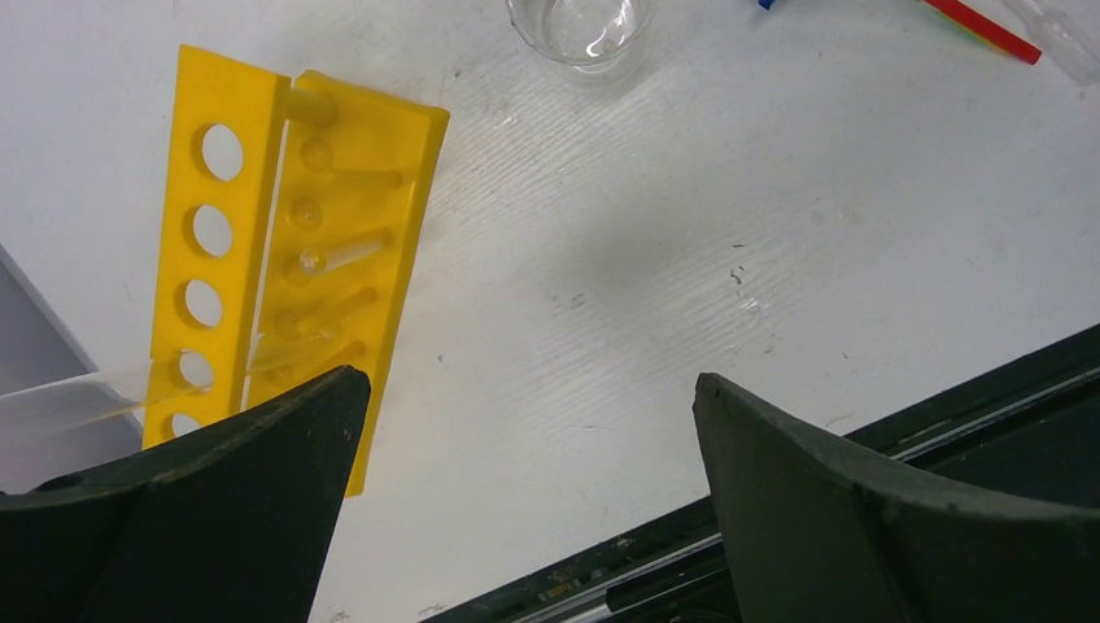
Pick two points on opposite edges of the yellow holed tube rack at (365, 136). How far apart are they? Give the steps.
Real size ≈ 11.6 cm
Edge pixels: (163, 244), (403, 300)
Size in the image = √((403 - 163)² + (300 - 244)²) = 246 px
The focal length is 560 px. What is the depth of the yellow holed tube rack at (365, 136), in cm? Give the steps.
Depth = focal length × real size / size in the image = 560 × 11.6 / 246 = 26.4 cm
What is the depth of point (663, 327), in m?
0.303
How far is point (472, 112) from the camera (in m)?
0.286
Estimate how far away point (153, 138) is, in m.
0.311
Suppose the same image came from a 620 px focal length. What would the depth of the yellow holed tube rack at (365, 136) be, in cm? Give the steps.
Depth = focal length × real size / size in the image = 620 × 11.6 / 246 = 29.2 cm
